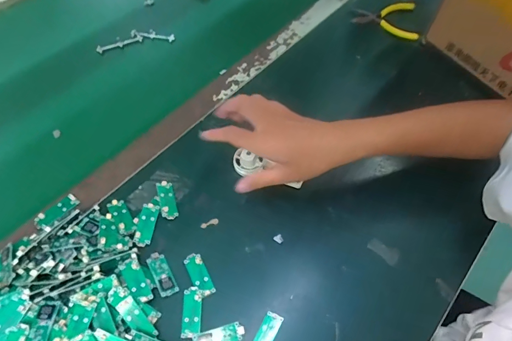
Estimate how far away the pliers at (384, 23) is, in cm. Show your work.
Edges: (352, 19), (414, 8)
Physical span across the view ≈ 11.2 cm
Span in the image = √((414 - 352)² + (19 - 8)²) = 63 px
Focal length ≈ 360 px
Distance = focal length · physical span / span in the image = 360 · 11.2 / 63 = 64.0 cm
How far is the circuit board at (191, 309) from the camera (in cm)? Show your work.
Edges: (193, 286), (189, 338)
Physical span across the view ≈ 5.6 cm
Span in the image = √((193 - 189)² + (338 - 286)²) = 52 px
Distance = focal length · physical span / span in the image = 360 · 5.6 / 52 = 38.8 cm
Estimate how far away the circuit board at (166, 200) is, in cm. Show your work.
Edges: (162, 180), (171, 220)
Physical span across the view ≈ 5.0 cm
Span in the image = √((171 - 162)² + (220 - 180)²) = 41 px
Distance = focal length · physical span / span in the image = 360 · 5.0 / 41 = 43.9 cm
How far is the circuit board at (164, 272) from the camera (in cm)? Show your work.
Edges: (152, 253), (170, 295)
Physical span across the view ≈ 5.2 cm
Span in the image = √((170 - 152)² + (295 - 253)²) = 46 px
Distance = focal length · physical span / span in the image = 360 · 5.2 / 46 = 40.7 cm
